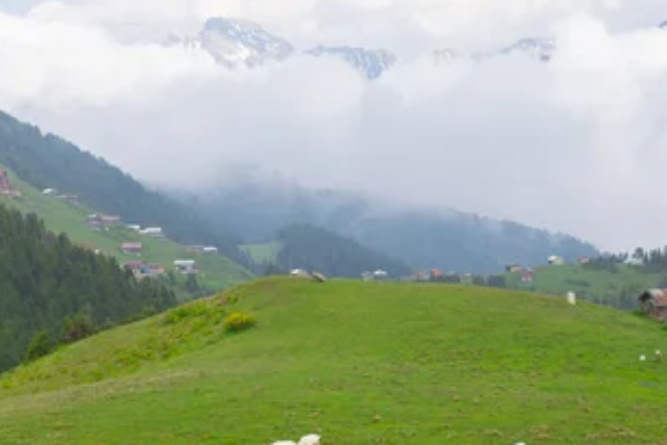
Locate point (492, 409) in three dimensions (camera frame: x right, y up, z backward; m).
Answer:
(7.56, -8.94, -51.47)

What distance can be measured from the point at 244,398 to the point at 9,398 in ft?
85.9

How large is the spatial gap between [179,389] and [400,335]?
21.5 m

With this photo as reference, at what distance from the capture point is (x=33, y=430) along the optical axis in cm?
4946

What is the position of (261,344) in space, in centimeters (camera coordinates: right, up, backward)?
(-510, -866, -7600)

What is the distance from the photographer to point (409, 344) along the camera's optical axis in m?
72.5

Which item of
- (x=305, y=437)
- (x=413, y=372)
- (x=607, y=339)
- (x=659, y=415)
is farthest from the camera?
(x=607, y=339)

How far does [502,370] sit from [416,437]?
2053 cm

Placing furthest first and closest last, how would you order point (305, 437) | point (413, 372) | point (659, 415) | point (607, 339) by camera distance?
1. point (607, 339)
2. point (413, 372)
3. point (659, 415)
4. point (305, 437)

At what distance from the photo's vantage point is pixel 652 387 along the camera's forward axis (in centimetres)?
6303

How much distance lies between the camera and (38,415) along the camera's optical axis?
53.5 metres

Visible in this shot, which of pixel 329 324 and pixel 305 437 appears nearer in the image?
pixel 305 437

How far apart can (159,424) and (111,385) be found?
15.5m

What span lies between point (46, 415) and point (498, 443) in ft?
74.8

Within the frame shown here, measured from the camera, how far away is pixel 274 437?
46.2m

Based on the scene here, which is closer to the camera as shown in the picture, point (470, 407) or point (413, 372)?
point (470, 407)

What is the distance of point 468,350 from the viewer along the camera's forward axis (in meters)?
70.5

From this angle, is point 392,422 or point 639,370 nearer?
point 392,422

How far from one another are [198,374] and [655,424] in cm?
2656

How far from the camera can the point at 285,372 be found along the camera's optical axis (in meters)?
62.9

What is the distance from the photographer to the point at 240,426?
159ft

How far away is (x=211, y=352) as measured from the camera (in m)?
76.9

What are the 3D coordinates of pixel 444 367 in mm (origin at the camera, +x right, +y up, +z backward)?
(6710, -8866, -65385)
